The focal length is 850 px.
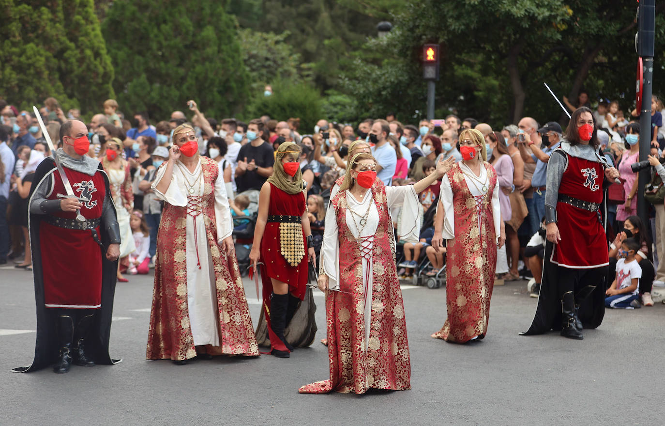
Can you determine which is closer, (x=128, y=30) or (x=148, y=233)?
(x=148, y=233)

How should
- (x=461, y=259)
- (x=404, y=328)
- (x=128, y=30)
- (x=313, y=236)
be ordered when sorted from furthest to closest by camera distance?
(x=128, y=30) → (x=313, y=236) → (x=461, y=259) → (x=404, y=328)

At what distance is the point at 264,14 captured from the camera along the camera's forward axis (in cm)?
4341

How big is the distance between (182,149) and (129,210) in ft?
17.2

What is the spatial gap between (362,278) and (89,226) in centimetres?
238

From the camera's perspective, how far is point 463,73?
1969 centimetres

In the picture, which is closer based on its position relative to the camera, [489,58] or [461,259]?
[461,259]

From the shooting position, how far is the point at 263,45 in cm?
3691

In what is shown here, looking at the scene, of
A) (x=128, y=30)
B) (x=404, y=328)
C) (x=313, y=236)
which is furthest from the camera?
(x=128, y=30)

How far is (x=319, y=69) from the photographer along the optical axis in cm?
3750

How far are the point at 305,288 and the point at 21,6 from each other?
17247 mm

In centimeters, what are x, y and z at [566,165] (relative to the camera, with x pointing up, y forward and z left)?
(46, 821, -227)

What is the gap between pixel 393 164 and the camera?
12312 mm

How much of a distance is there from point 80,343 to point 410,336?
317cm

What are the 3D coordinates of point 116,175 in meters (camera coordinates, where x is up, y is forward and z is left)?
(0.53, 11.96, 3.05)

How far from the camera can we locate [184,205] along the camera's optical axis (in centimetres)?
725

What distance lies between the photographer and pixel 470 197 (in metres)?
8.17

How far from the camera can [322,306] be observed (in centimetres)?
1009

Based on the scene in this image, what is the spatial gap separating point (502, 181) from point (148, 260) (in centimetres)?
566

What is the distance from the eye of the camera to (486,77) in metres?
19.6

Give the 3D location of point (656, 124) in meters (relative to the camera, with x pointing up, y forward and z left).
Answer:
(1.32, 12.68, -4.85)

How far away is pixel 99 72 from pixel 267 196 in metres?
17.8

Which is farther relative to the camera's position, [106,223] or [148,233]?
[148,233]
